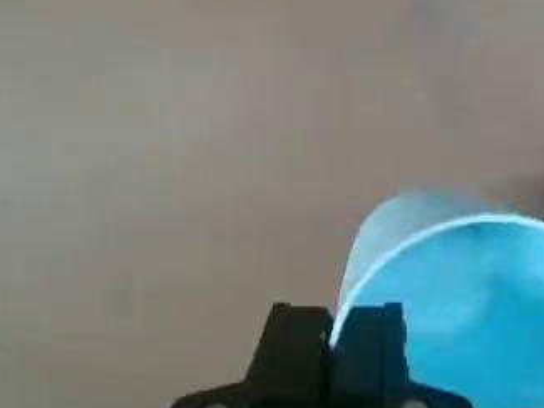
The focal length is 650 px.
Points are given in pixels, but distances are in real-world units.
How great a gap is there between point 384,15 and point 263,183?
0.451 feet

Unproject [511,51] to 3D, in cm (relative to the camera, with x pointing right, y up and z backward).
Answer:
(11.4, 7.3, -29.2)

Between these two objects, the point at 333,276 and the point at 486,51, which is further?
the point at 333,276

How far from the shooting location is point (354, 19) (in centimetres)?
34.5

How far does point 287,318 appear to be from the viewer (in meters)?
0.141

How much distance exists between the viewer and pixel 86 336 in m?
0.601

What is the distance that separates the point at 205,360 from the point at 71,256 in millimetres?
162

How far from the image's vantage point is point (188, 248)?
0.483 m

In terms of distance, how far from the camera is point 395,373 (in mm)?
117

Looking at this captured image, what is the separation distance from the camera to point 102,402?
0.607 m

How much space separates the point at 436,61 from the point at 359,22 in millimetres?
51

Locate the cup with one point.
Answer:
(499, 320)

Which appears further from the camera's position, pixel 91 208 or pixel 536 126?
pixel 91 208

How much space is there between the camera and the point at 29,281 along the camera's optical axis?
0.641m

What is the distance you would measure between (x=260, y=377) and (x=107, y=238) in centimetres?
44.3

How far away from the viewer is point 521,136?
29.9 cm

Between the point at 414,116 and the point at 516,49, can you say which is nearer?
the point at 516,49

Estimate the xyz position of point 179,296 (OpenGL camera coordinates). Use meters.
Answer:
(-0.065, -0.067, -0.503)
